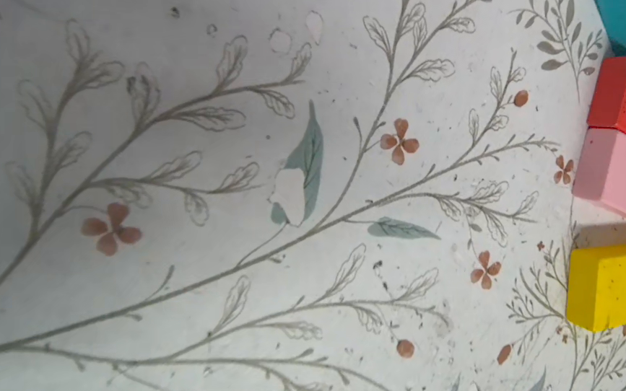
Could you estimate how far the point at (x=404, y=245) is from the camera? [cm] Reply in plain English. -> In this image, the depth of the point at (x=404, y=245) is roughly 16.9 centimetres.
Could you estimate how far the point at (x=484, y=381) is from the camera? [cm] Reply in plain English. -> In this image, the depth of the point at (x=484, y=381) is roughly 19.2 centimetres.
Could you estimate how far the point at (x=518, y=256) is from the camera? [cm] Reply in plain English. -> In this image, the depth of the point at (x=518, y=256) is roughly 18.9 centimetres.
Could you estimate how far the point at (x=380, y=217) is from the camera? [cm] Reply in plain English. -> In this image, the depth of the point at (x=380, y=217) is roughly 16.4 centimetres.
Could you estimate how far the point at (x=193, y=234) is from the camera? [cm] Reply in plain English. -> In this image, the depth of the point at (x=193, y=234) is roughly 14.5 centimetres.
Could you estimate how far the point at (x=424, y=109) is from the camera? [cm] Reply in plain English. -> In this image, the depth of the point at (x=424, y=109) is roughly 16.4 centimetres.
